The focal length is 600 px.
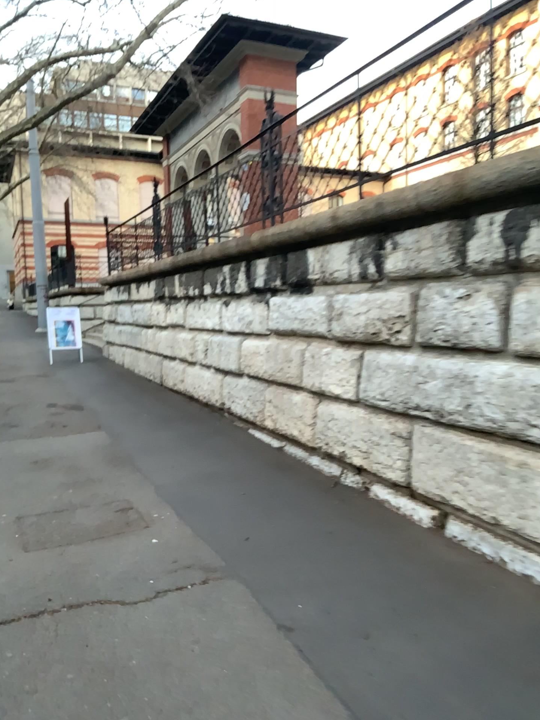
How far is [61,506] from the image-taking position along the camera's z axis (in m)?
4.05

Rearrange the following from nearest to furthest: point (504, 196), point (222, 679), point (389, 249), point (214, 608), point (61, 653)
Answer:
point (222, 679) → point (61, 653) → point (214, 608) → point (504, 196) → point (389, 249)

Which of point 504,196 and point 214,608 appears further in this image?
point 504,196

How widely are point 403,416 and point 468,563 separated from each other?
42.2 inches

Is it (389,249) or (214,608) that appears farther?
(389,249)

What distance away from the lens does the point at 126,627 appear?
8.46 feet

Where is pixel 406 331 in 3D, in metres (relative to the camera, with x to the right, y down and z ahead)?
(0.91, -0.19, 4.01)

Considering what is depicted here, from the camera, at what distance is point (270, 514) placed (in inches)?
154

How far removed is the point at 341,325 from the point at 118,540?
2278 mm

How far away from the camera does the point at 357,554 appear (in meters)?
3.30

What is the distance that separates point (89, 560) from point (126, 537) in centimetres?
32

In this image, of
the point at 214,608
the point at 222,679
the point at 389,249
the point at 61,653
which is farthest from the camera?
the point at 389,249

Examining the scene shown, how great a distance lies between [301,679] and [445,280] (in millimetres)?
2400

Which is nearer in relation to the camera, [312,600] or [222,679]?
[222,679]

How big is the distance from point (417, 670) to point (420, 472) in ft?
5.34

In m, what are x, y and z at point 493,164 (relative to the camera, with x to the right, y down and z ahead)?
(1.17, -1.02, 3.15)

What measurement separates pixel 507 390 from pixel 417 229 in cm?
132

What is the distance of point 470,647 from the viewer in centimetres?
244

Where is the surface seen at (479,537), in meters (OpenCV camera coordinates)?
(1.17, 0.99, 3.37)

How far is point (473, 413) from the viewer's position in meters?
3.37

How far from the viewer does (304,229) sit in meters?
4.90

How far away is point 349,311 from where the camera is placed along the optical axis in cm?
460

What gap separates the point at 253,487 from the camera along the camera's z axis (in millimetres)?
4517
